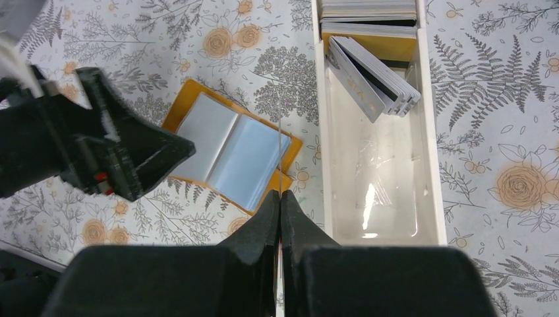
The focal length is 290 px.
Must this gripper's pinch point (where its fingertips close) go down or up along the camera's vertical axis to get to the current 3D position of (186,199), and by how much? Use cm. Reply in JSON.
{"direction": "down", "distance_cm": 2.9}

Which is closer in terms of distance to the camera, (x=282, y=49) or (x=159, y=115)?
(x=282, y=49)

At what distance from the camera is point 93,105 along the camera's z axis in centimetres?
19.5

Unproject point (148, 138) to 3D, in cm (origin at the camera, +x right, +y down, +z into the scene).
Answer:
(-11.3, -2.0, 24.0)

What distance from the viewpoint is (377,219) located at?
11.72 inches

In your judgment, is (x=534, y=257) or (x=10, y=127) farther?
(x=534, y=257)

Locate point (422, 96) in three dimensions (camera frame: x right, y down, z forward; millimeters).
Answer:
(120, -55, 242)

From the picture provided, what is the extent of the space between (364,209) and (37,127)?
28.9 cm

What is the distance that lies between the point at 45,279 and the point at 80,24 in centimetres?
36.0

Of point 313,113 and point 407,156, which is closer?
point 407,156

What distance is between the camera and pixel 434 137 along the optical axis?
0.236 m

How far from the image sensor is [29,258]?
406 mm

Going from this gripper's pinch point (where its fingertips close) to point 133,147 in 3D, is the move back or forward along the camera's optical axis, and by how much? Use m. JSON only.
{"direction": "forward", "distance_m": 0.079}

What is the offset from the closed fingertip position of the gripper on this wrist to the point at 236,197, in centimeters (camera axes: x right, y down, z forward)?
(-5.2, 2.2, 17.8)

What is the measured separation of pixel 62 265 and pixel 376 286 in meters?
0.499

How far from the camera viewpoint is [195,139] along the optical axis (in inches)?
13.16

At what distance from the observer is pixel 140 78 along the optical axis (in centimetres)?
38.0

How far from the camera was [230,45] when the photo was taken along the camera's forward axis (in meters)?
0.353

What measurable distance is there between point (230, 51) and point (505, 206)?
34.3 cm

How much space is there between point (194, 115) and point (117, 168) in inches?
5.51

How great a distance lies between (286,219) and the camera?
0.101m

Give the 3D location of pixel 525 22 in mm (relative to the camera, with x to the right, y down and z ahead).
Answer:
(241, -138, 280)

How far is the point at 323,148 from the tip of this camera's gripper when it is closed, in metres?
0.118

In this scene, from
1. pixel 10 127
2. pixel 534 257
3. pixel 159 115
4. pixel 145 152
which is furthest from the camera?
pixel 159 115

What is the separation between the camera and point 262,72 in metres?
0.341

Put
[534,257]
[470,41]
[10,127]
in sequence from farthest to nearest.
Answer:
[470,41], [534,257], [10,127]

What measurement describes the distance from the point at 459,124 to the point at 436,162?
0.085 metres
